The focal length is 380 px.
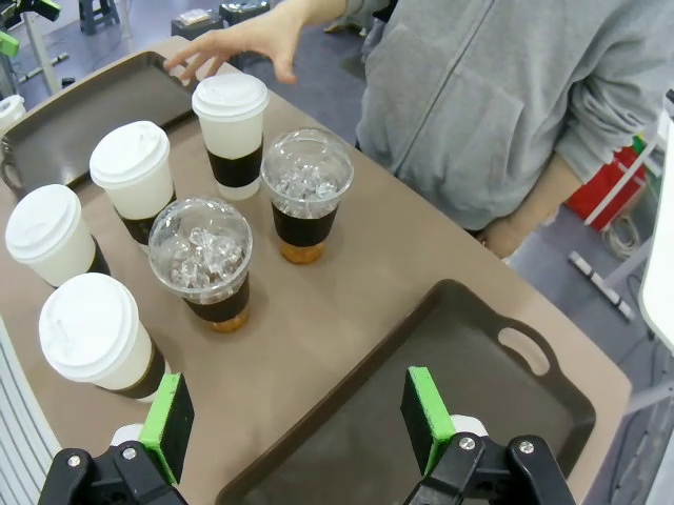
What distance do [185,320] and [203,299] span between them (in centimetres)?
12.7

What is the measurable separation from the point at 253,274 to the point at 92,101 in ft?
1.765

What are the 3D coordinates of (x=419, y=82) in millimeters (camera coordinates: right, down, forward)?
(117, -254, 490)

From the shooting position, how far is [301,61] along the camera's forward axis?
2304 mm

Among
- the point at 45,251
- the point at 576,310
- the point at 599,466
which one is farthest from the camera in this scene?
the point at 576,310

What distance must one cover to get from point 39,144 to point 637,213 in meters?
3.187

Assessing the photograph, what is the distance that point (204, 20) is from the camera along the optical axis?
173.6cm

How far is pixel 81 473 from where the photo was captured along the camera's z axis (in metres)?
0.065

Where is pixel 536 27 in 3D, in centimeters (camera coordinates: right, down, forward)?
(23.3, -27.4, 34.1)

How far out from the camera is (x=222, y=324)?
391mm

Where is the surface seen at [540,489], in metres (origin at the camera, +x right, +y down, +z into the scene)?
(0.046, 0.052, 0.066)

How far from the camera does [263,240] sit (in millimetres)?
493

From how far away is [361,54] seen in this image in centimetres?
244.2

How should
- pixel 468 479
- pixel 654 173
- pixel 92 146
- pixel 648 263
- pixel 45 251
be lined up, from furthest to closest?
1. pixel 654 173
2. pixel 648 263
3. pixel 92 146
4. pixel 45 251
5. pixel 468 479

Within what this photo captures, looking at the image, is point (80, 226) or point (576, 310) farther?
point (576, 310)

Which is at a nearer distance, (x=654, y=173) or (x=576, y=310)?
(x=576, y=310)

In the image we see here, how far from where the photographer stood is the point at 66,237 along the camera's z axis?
0.288 m

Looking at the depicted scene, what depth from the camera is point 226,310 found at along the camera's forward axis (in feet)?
1.166

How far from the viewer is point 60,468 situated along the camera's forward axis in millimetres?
63

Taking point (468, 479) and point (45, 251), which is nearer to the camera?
point (468, 479)

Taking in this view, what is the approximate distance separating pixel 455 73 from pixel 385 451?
18.53 inches

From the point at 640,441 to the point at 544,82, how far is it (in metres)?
1.916

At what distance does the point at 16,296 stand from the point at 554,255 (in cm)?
211.1
